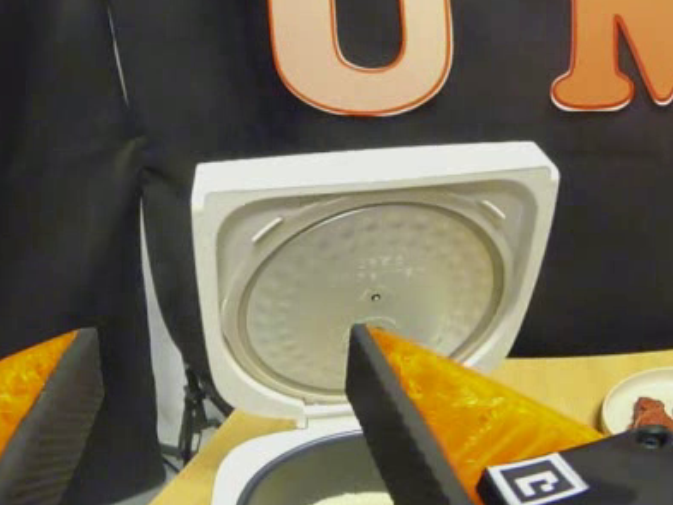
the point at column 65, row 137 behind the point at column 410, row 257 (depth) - 16.8 in.
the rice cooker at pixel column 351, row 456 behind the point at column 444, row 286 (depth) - 2.6 in.
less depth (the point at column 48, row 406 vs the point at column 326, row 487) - The point at column 48, row 406.
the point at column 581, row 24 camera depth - 25.4 in.
